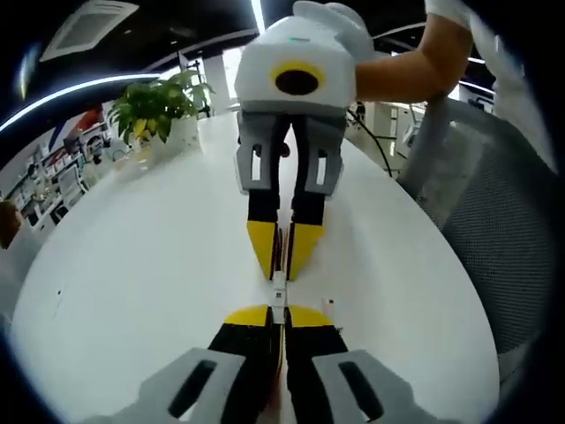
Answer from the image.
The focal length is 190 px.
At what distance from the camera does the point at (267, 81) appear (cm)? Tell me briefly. The camera is separated from the point at (267, 81) by 8.3cm.
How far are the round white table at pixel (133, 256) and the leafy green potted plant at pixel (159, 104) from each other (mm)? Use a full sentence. The estimated distance from the leafy green potted plant at pixel (159, 104) to the round white table at pixel (133, 256) is 493mm.
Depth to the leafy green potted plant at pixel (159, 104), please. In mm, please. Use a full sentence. From the lens, the leafy green potted plant at pixel (159, 104) is about 405mm away.
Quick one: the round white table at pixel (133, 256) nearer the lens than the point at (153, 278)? No
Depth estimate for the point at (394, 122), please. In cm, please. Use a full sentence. The distance between the lens and the point at (394, 122) is 278.8cm.
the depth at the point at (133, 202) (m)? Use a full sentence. The z-distance from the camera to the point at (133, 202) is 0.316m.
